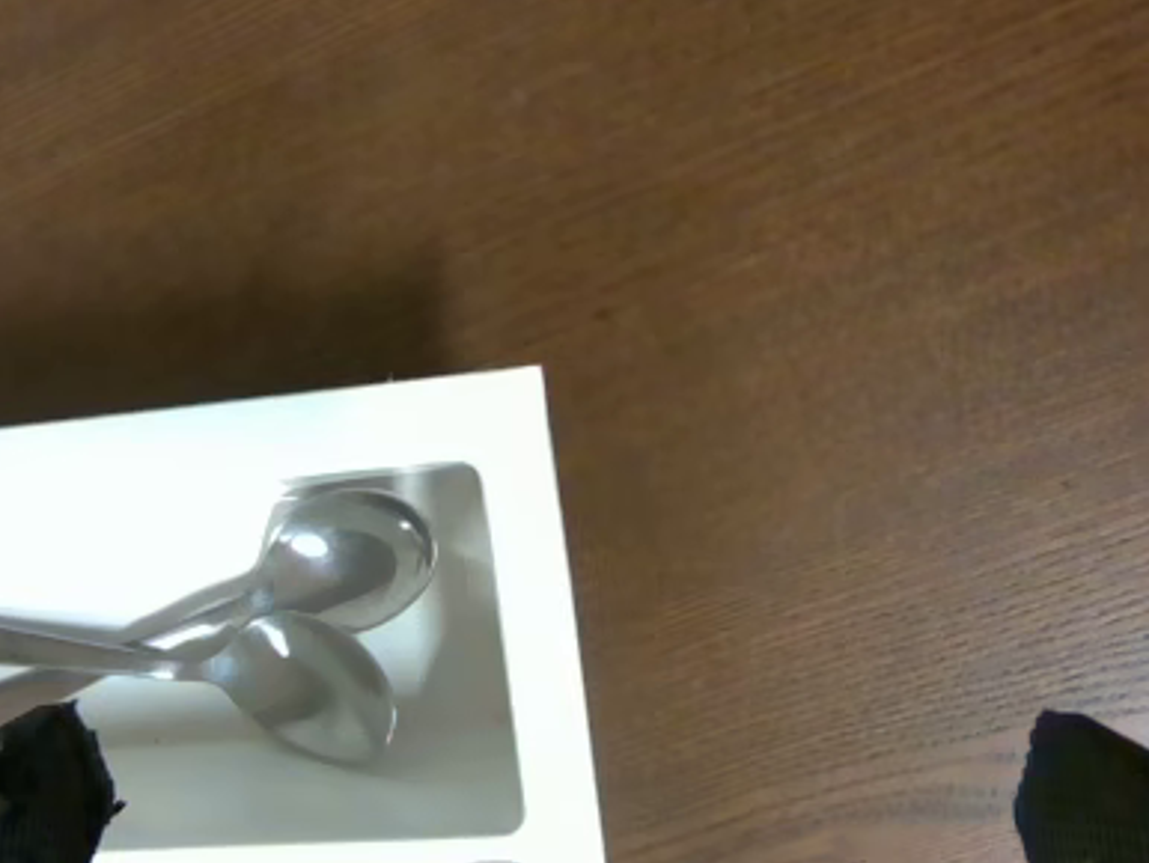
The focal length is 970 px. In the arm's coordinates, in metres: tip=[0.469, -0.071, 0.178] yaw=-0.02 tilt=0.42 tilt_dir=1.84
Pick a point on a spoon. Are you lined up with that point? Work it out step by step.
Spoon: at (284, 662)
Where the gripper would land: (637, 508)
Gap right in the picture ≈ -0.101 m
Gap up in the picture ≈ -0.044 m
Picture right, in the arm's axes = (cos(yaw), sin(yaw)) = (cos(-0.02), sin(-0.02)) = (1.000, -0.020)
Picture up, in the arm's axes = (-sin(yaw), cos(yaw)) = (0.020, 1.000)
Move = gap right × picture right + gap up × picture up = -0.101 × (1.000, -0.020) + (-0.044) × (0.020, 1.000) = (-0.102, -0.042) m
New position = tip + move = (0.469, -0.071) + (-0.102, -0.042) = (0.367, -0.113) m
Length of the move = √((-0.102)² + (-0.042)²) = 0.110 m
Lined up (within 0.02 m)? 0.110 ≥ 0.02, so no
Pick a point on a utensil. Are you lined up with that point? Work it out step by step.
Utensil: at (352, 554)
Where the gripper would land: (637, 508)
Gap right in the picture ≈ -0.078 m
Gap up in the picture ≈ -0.012 m
Picture right, in the arm's axes = (cos(yaw), sin(yaw)) = (cos(-0.02), sin(-0.02)) = (1.000, -0.020)
Picture up, in the arm's axes = (-sin(yaw), cos(yaw)) = (0.020, 1.000)
Move = gap right × picture right + gap up × picture up = -0.078 × (1.000, -0.020) + (-0.012) × (0.020, 1.000) = (-0.078, -0.010) m
New position = tip + move = (0.469, -0.071) + (-0.078, -0.010) = (0.391, -0.081) m
Length of the move = √((-0.078)² + (-0.010)²) = 0.079 m
Lined up (within 0.02 m)? 0.079 ≥ 0.02, so no
